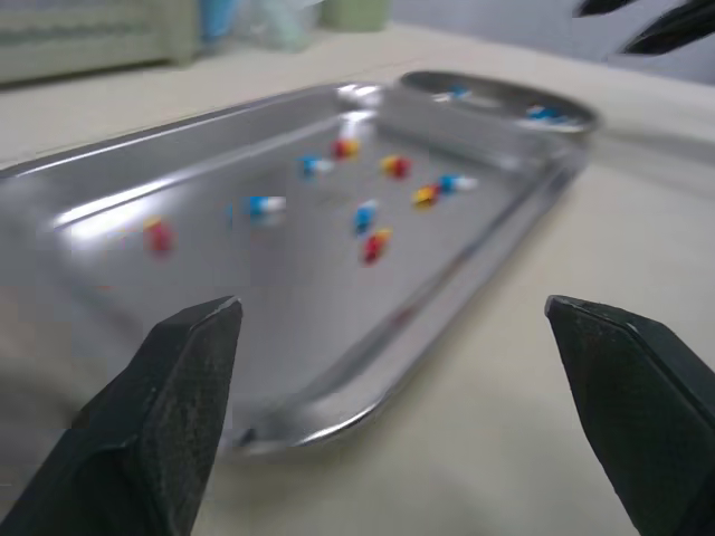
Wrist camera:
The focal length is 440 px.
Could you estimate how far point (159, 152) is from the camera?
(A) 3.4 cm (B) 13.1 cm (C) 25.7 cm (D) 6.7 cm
(C)

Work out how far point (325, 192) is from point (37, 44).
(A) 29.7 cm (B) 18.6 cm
(A)

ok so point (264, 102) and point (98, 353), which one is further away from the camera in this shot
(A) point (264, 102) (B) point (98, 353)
(A)

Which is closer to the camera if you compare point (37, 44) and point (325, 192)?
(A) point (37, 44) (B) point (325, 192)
(B)

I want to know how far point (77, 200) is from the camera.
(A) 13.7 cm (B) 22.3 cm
(B)

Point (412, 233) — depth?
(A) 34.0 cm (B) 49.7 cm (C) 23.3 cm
(C)

